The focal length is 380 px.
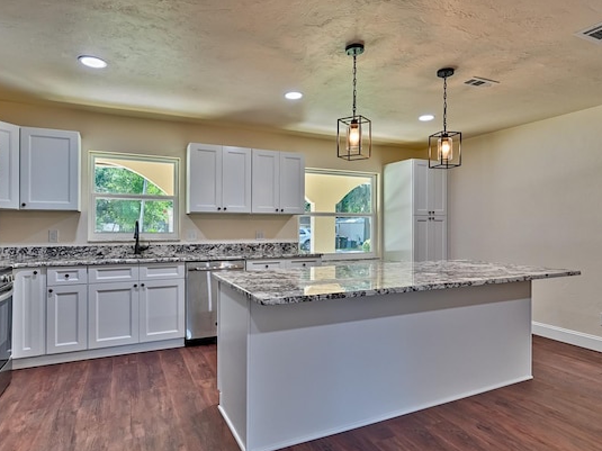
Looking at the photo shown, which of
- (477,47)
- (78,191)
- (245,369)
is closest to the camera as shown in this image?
(245,369)

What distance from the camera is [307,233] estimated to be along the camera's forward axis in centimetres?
522

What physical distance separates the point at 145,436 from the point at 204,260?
1878 millimetres

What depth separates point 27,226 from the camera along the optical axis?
3667 mm

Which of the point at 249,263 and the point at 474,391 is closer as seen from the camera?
the point at 474,391

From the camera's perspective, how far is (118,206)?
4.11m

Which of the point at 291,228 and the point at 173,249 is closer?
the point at 173,249

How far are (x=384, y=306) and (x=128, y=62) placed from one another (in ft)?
8.05

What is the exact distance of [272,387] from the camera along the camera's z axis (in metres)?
2.05

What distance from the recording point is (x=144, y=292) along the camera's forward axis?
11.8 ft

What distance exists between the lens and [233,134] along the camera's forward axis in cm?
462

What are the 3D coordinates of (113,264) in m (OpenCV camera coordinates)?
(-1.73, 0.36, 3.47)

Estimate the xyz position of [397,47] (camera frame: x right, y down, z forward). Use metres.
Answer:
(0.63, -1.17, 2.53)

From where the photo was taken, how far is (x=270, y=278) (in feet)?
7.68

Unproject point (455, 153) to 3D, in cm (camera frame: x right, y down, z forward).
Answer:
(202, -94, 507)

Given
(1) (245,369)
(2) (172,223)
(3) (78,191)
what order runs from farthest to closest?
(2) (172,223) > (3) (78,191) > (1) (245,369)

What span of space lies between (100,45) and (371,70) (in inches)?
74.5

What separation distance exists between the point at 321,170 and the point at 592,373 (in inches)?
139

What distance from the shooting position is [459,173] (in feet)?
17.4

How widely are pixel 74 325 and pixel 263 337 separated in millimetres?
2238

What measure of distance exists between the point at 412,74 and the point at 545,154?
7.34ft

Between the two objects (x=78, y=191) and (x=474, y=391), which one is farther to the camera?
(x=78, y=191)

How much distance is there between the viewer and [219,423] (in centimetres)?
230
